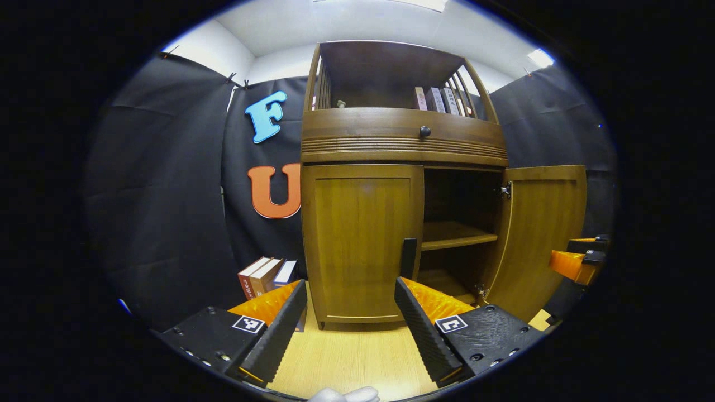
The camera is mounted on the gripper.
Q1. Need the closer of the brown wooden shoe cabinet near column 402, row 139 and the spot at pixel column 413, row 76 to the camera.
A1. The brown wooden shoe cabinet near column 402, row 139.

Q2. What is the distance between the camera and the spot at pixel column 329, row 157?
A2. 34.9 cm.

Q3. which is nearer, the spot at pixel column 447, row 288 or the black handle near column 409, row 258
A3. The black handle near column 409, row 258.

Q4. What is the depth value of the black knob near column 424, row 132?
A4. 33.1 cm.

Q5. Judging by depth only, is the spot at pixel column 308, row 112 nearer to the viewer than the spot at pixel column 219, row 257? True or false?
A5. True.

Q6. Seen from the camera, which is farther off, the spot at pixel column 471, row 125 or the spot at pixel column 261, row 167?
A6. The spot at pixel column 261, row 167.

